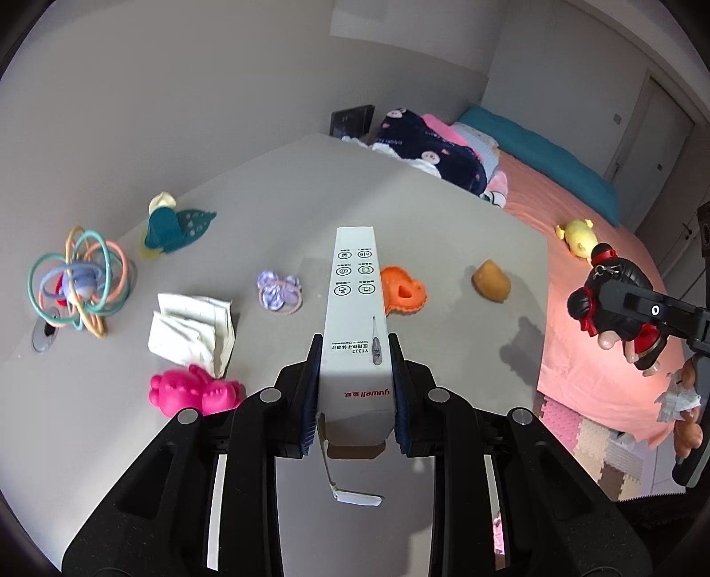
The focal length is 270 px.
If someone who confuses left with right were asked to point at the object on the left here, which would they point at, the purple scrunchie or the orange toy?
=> the orange toy
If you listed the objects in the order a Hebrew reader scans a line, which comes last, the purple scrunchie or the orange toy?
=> the purple scrunchie
